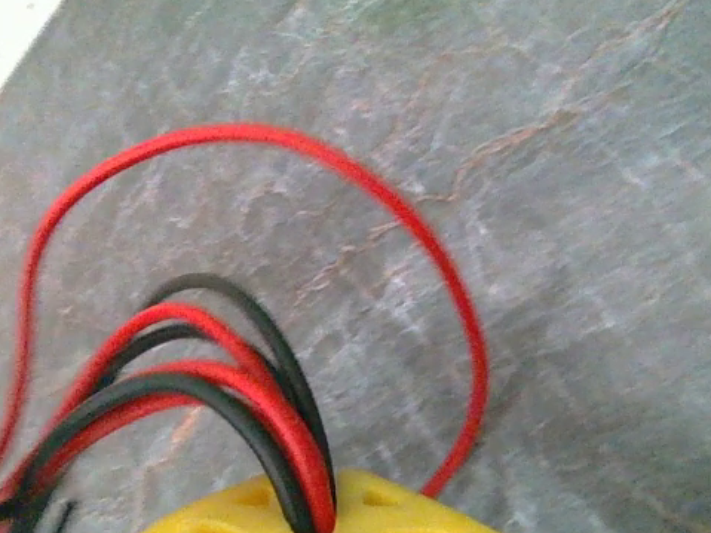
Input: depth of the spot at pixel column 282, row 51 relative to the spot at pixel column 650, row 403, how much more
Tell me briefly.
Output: Around 6.9 centimeters deeper.
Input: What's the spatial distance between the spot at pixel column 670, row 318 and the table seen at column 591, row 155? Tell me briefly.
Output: It's about 3.4 centimeters.
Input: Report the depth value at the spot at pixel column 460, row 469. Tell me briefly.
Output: 12.7 centimeters or so.
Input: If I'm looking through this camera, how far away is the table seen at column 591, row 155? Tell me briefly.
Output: Close to 11.4 centimeters.
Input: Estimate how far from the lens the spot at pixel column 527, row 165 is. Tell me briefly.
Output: I'd estimate 12.2 centimeters.
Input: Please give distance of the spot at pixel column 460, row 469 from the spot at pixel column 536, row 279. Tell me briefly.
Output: My estimate is 4.5 centimeters.
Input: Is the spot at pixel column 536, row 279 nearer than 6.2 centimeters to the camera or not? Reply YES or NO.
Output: NO
